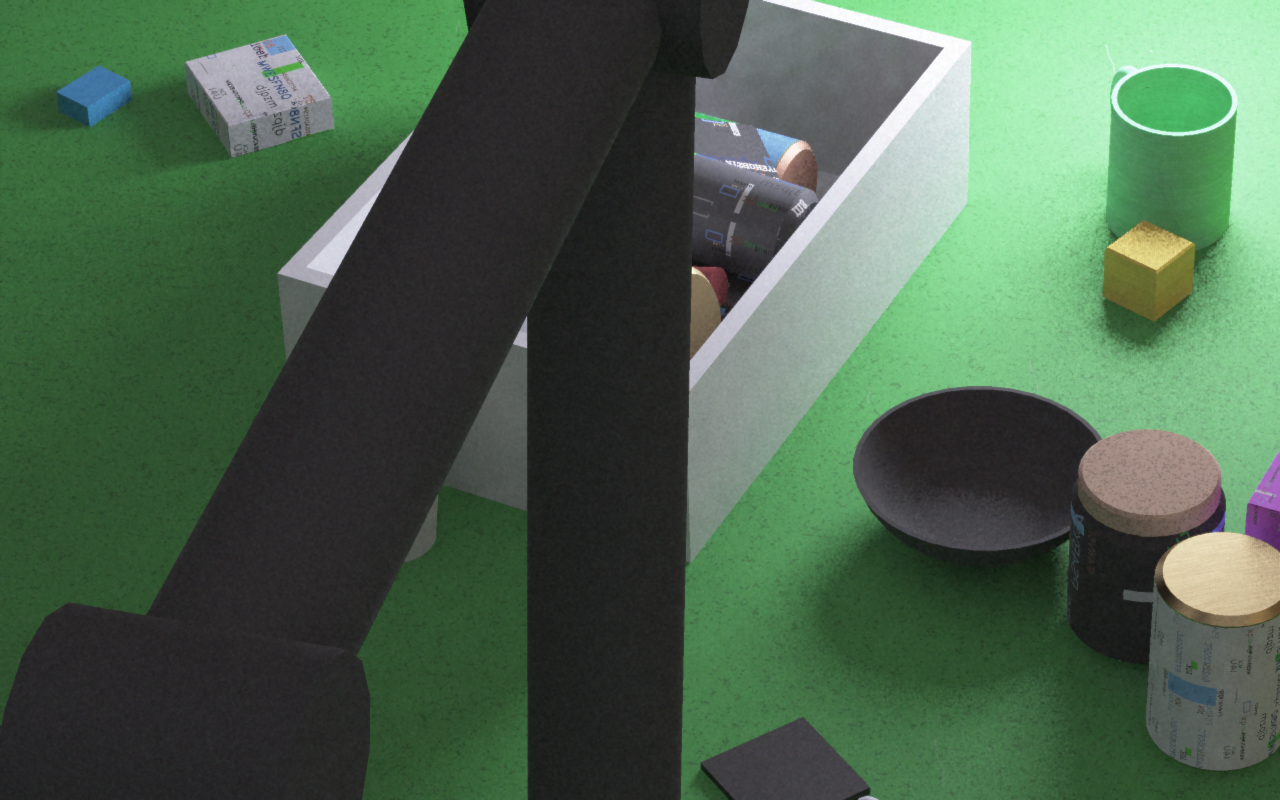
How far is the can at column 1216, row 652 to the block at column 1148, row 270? 40 cm.
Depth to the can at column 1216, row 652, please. 221 cm.
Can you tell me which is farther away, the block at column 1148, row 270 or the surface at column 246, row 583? The block at column 1148, row 270.
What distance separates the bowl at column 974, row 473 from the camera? 246 cm.
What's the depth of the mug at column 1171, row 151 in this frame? 258 cm.
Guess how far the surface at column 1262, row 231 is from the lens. 264 cm.
